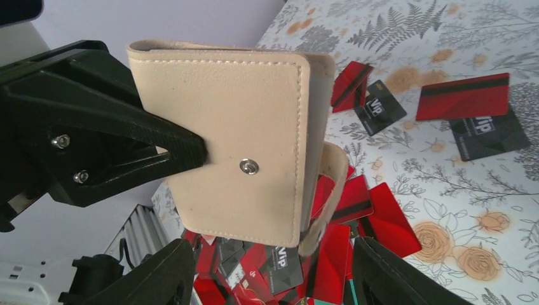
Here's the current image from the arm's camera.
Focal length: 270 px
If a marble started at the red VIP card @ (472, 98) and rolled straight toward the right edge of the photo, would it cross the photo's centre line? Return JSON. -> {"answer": "no"}
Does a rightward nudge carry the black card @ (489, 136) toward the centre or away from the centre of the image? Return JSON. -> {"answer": "away from the centre"}
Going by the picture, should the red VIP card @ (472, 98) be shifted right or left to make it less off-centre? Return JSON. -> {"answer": "left"}
